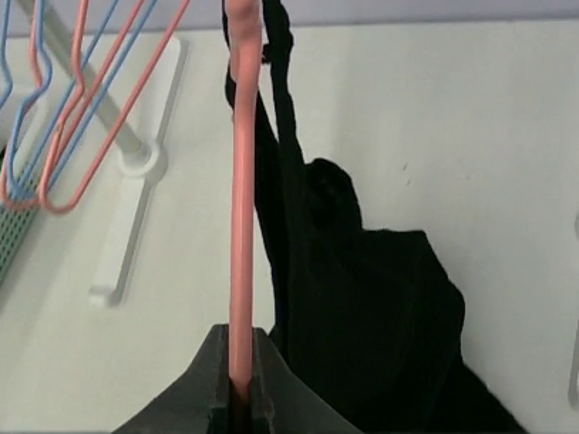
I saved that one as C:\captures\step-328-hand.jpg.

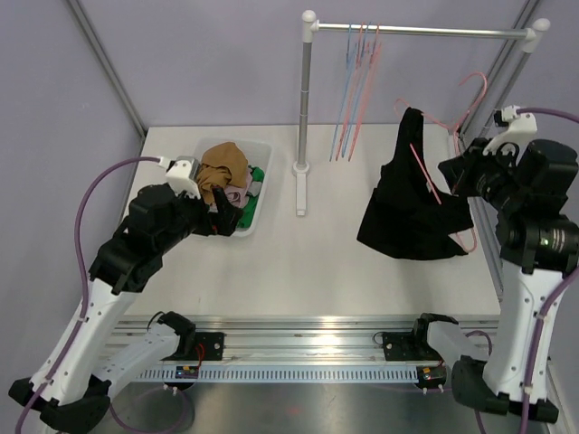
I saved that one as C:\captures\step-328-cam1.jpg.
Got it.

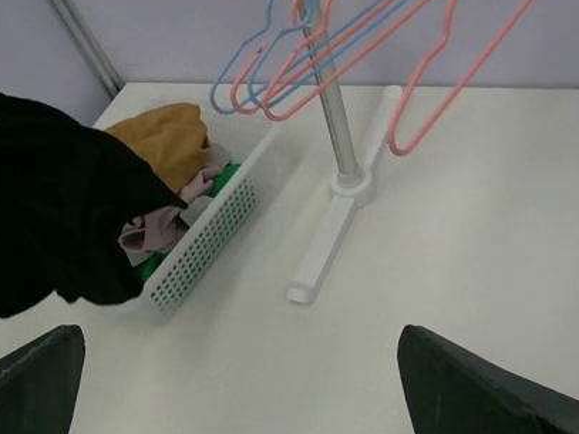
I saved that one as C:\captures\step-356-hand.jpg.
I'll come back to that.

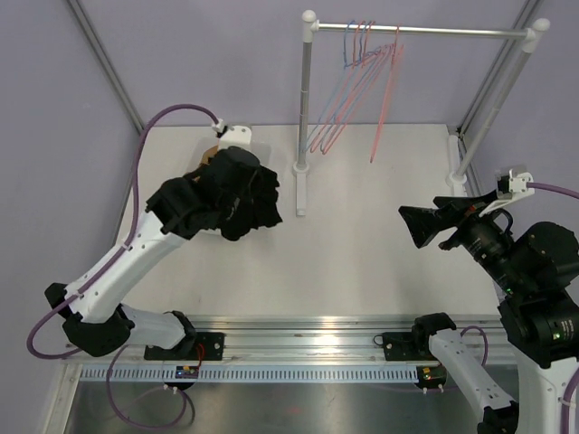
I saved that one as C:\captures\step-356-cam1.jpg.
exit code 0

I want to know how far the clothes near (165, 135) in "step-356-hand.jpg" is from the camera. 705 millimeters, roughly.
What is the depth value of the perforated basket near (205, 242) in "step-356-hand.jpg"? Maybe 694 millimeters.
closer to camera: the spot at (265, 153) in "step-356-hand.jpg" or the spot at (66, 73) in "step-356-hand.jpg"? That would be the spot at (265, 153) in "step-356-hand.jpg".
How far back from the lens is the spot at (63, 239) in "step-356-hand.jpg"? It's roughly 433 millimeters from the lens.
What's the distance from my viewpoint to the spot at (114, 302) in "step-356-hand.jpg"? It's roughly 468 millimeters from the lens.
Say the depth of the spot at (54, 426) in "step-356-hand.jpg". Looks like 120 millimeters.
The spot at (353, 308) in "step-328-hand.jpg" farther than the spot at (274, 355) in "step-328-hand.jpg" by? The spot at (353, 308) in "step-328-hand.jpg" is 429 millimeters farther back.
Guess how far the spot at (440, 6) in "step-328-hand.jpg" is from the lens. The depth is 696 millimeters.
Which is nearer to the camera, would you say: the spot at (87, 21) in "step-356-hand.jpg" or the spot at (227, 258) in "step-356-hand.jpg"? The spot at (227, 258) in "step-356-hand.jpg", I think.
